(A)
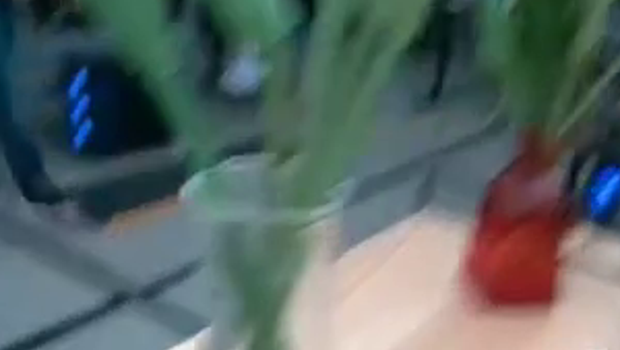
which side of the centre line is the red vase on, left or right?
right

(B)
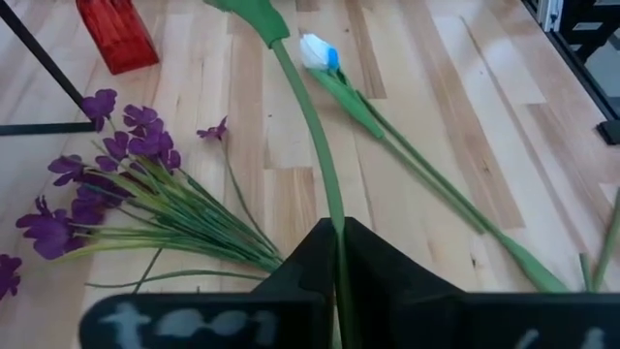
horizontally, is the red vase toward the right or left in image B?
left

